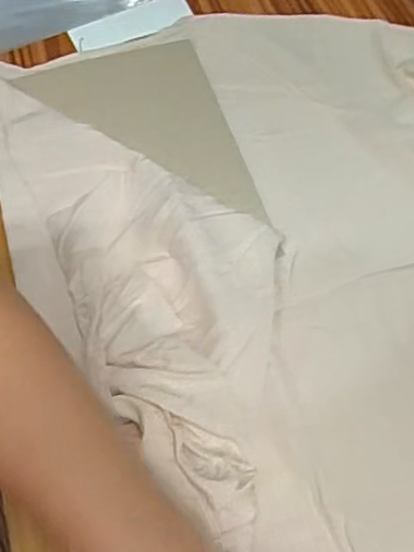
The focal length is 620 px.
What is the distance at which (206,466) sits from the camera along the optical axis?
38.2 centimetres

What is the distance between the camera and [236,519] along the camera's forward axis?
0.367 meters

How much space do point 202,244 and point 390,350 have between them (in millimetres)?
156

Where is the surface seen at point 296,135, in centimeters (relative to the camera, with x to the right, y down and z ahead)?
(8.0, -12.4, 54.2)

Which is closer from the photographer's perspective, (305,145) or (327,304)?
(327,304)

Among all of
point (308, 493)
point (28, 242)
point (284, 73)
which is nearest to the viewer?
point (308, 493)

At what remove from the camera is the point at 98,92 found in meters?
0.579

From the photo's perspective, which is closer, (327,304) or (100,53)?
(327,304)

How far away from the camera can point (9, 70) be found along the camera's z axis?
58.7 centimetres

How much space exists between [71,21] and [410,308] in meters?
0.450

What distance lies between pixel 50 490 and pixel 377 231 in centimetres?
32.5

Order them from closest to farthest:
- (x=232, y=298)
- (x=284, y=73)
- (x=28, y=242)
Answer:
(x=232, y=298), (x=28, y=242), (x=284, y=73)

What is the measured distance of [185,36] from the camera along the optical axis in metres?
0.604

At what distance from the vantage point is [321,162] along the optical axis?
20.68 inches

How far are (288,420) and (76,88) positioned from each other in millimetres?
361

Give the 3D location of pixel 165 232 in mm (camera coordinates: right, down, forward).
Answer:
(-31, -33, 468)

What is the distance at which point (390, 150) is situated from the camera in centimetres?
52.7

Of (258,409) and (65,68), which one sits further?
(65,68)

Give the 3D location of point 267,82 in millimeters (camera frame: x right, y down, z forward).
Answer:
(56, -180, 569)

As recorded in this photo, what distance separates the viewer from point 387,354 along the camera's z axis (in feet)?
1.444

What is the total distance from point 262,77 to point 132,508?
423mm

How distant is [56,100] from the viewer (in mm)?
575

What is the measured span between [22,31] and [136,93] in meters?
0.171
